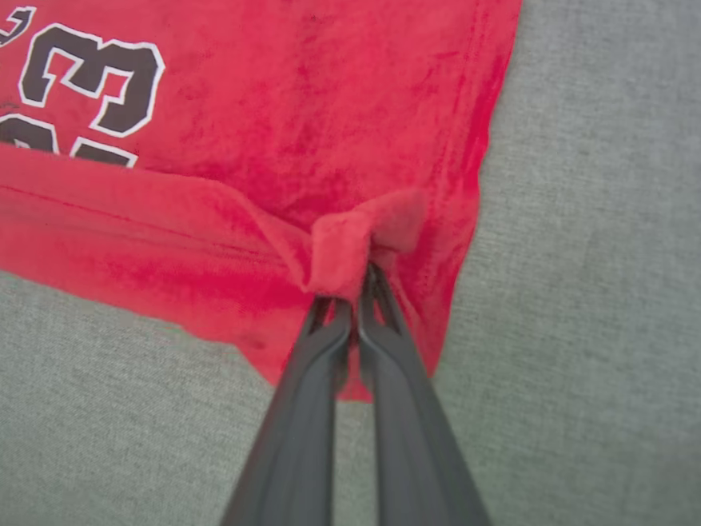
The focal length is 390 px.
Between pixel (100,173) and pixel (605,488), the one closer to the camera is pixel (605,488).
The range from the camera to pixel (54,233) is 16.7 centimetres.
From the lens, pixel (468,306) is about 13.9 centimetres away.
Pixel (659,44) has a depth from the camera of 14.5 centimetres.
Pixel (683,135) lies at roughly 13.8 centimetres from the camera.
